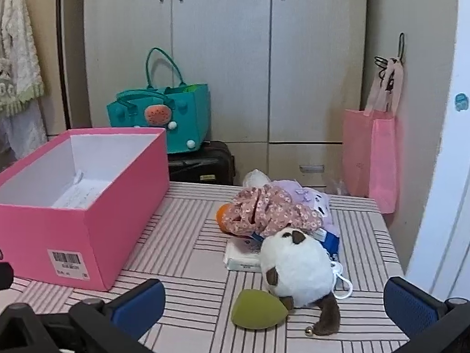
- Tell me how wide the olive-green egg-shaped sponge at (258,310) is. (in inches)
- Maybe 2.1 inches.
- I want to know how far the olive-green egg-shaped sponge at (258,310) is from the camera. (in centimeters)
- The depth is 32.2 centimeters.
